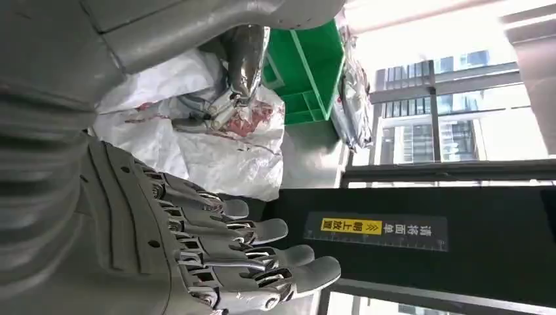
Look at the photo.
Camera-to-point [320, 47] range?
=> 70 cm.
What's the straight distance from point [485, 273] over to point [524, 189]?
=> 12 cm.
Can you tell how far point [295, 66] is from the camera?
=> 52 cm.
Can you measure point [410, 205] to point [486, 258]?
=> 10 cm.
What's the camera's distance to point [486, 258]?
=> 32 cm.
Could you estimate how far point [524, 189] is from the camera?
=> 35 cm.
